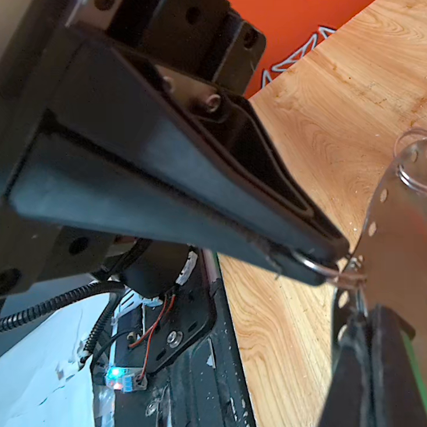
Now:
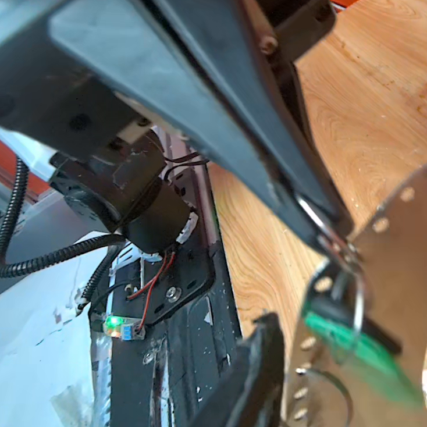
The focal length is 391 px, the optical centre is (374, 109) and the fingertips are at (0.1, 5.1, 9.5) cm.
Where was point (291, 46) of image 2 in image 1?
[235, 83]
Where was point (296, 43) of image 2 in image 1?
[239, 78]
